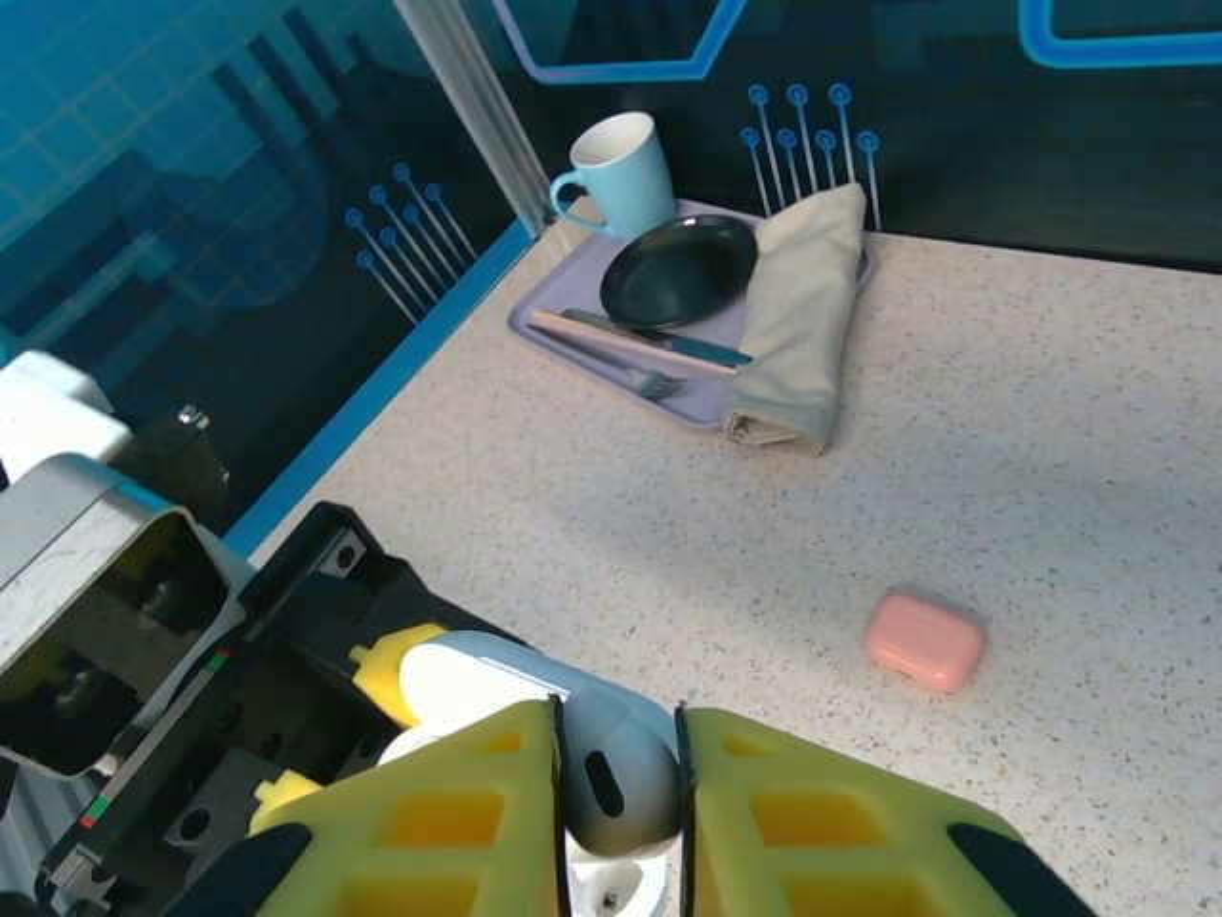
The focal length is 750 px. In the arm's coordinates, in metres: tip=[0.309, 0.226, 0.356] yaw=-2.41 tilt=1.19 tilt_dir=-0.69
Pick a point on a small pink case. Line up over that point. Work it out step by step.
Small pink case: pixel (919, 639)
Going straight down, the gripper lands at: (624, 743)
Offset right in the picture ≈ 0.053 m
Offset up in the picture ≈ 0.159 m
Picture right, in the arm's axes = (cos(yaw), sin(yaw)) = (cos(-2.41), sin(-2.41)) = (-0.744, -0.668)
Picture up, in the arm's axes = (-sin(yaw), cos(yaw)) = (0.668, -0.744)
Move = offset right * picture right + offset up * picture up = 0.053 * (-0.744, -0.668) + 0.159 * (0.668, -0.744) = (0.067, -0.154) m
Target = tip + move = (0.309, 0.226) + (0.067, -0.154) = (0.376, 0.072) m
Distance to move = sqrt(0.067^2 + (-0.154)^2) = 0.168 m
Lined up before moving (within 0.02 m)? 0.168 >= 0.02, so no
